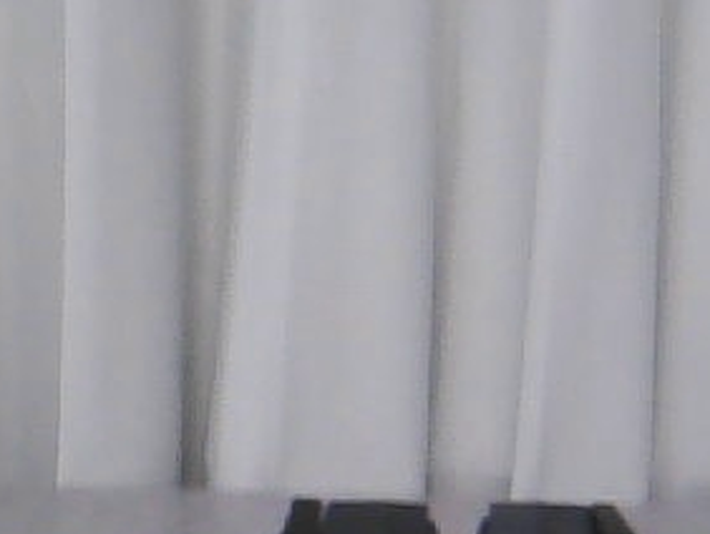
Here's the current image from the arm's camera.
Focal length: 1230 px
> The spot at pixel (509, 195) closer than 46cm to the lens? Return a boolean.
false
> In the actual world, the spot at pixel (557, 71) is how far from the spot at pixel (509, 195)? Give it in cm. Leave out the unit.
7.9
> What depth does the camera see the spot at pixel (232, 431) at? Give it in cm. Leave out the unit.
75.0
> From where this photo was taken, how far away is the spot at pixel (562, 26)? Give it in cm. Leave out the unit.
69.3
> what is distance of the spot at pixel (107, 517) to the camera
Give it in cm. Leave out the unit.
69.4
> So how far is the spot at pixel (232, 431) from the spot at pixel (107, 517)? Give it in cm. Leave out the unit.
9.3
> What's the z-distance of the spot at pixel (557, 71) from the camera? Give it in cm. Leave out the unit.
69.5
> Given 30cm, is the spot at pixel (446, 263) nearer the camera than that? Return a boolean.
false
